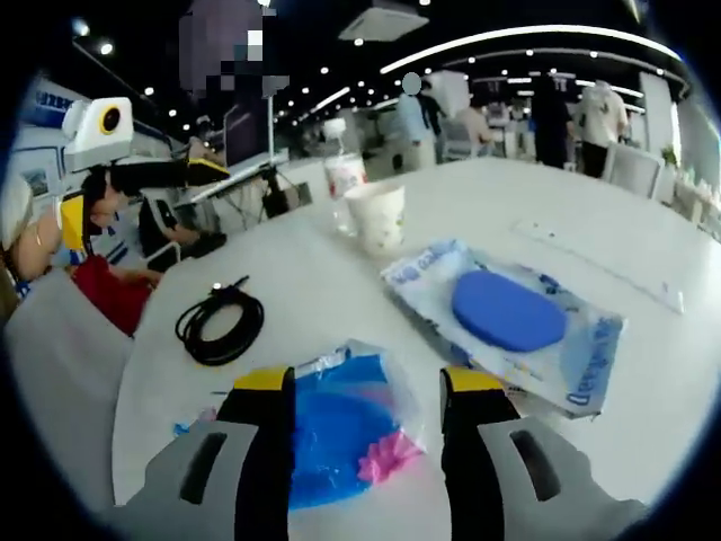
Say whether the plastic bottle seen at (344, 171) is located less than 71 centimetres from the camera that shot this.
Yes
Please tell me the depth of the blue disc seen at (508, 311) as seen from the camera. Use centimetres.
15.4 centimetres
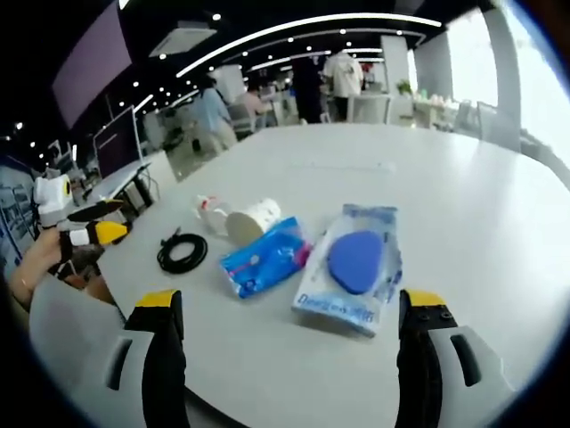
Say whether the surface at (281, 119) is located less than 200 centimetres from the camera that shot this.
No
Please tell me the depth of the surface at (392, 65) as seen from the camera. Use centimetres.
338.5 centimetres
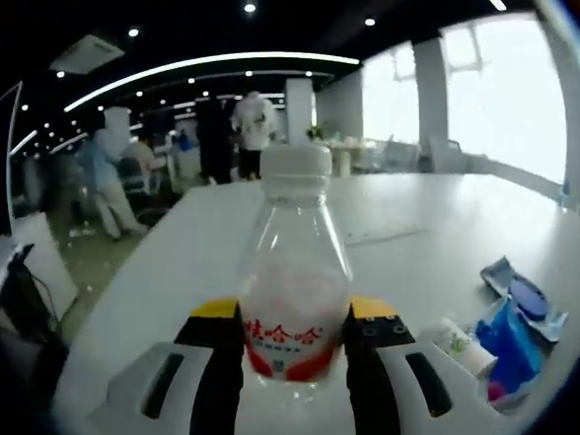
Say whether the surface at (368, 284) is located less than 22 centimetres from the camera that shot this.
No
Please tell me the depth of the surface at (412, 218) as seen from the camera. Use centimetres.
48.5 centimetres
